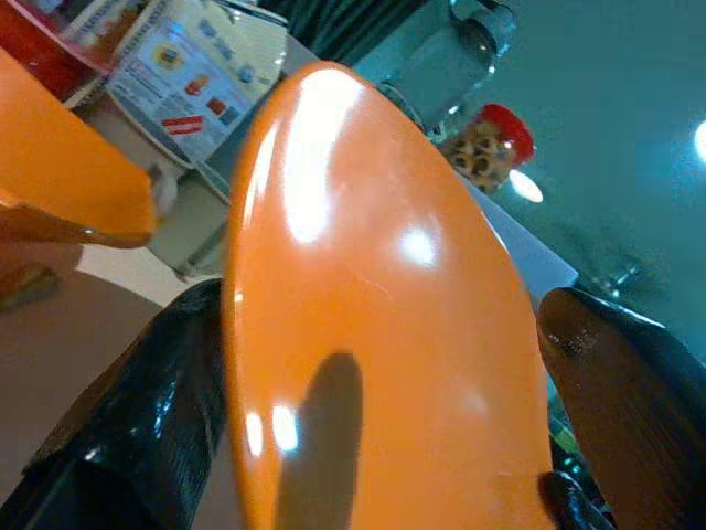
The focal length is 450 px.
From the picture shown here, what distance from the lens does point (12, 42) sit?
0.886ft

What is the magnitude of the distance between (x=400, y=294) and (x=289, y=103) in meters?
0.072

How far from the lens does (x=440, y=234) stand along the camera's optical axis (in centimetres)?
18.1

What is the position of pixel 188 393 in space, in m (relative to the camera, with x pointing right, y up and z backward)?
(-0.025, -0.019, -0.065)

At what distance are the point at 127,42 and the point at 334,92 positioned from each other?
1.063ft

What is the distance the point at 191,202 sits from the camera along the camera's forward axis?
1.229ft

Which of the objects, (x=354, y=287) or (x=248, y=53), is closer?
(x=354, y=287)

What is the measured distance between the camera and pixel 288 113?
0.323ft

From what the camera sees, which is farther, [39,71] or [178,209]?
[178,209]

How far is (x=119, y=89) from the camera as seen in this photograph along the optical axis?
14.14 inches

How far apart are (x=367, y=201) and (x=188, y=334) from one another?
8.0 centimetres

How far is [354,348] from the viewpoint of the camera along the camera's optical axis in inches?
4.62

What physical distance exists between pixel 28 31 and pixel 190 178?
139 mm

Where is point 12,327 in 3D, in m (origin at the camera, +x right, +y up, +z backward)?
(-0.142, -0.025, -0.184)

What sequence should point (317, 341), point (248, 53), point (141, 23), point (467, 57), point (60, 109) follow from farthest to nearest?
1. point (467, 57)
2. point (248, 53)
3. point (141, 23)
4. point (60, 109)
5. point (317, 341)

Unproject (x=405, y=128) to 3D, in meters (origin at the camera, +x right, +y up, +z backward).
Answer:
(0.017, 0.048, -0.158)

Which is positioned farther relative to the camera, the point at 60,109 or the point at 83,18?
the point at 83,18

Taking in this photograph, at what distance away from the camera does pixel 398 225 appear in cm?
15.4

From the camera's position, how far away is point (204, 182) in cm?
37.5

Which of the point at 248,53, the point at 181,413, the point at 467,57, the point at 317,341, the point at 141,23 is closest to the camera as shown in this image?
the point at 181,413

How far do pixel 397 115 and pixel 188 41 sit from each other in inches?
11.83

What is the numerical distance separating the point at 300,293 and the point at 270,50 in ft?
1.443

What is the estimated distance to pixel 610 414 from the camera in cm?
7.4
